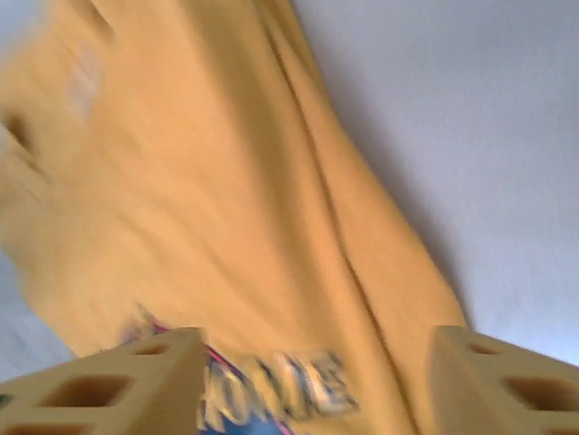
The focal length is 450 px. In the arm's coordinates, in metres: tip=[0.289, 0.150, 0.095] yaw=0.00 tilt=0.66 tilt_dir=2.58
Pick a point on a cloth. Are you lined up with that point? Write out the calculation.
Cloth: at (264, 218)
Spot straight below the gripper: (445, 254)
Offset right in the image: about -0.059 m
Offset up in the image: about 0.011 m
Image right, in the arm's axes = (cos(yaw), sin(yaw)) = (cos(0.00), sin(0.00)) = (1.000, 0.000)
Image up, in the arm's axes = (-sin(yaw), cos(yaw)) = (0.000, 1.000)
Move = offset right * image right + offset up * image up = -0.059 * (1.000, 0.000) + 0.011 * (0.000, 1.000) = (-0.059, 0.011) m
Target = tip + move = (0.289, 0.150) + (-0.059, 0.011) = (0.230, 0.161) m
Distance to move = sqrt((-0.059)^2 + 0.011^2) = 0.060 m
Lined up (within 0.02 m)? 0.060 >= 0.02, so no
